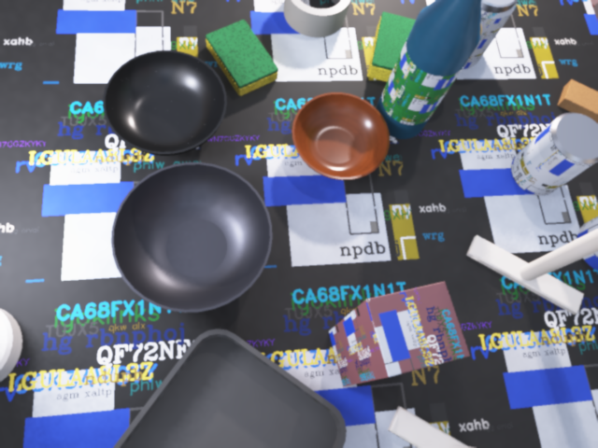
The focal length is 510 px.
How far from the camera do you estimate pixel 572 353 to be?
66.1cm

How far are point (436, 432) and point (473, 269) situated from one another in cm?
21.6

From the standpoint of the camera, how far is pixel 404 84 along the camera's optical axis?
2.105 feet

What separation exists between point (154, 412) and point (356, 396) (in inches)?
9.27

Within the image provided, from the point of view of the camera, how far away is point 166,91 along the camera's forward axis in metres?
0.720

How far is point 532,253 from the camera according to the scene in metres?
0.703

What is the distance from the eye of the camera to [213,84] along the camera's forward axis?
0.701 m

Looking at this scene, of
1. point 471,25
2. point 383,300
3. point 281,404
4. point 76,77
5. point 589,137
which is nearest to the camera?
point 383,300

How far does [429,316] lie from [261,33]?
527 millimetres

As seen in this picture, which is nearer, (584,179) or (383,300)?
(383,300)

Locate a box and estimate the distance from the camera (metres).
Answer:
(398, 335), 0.440 metres

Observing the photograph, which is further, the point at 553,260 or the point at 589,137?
the point at 589,137

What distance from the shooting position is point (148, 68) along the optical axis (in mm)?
703

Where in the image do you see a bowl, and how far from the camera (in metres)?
(164,103), 0.714 metres

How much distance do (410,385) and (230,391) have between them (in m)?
0.219

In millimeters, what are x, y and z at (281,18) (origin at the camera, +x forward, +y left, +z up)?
(793, 27, 320)

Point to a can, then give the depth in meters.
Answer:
(557, 154), 0.644 meters

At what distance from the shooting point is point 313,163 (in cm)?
69.7

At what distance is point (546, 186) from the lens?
0.702m

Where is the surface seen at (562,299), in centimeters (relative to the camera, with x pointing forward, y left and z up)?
(67.2, -34.7, -9.9)
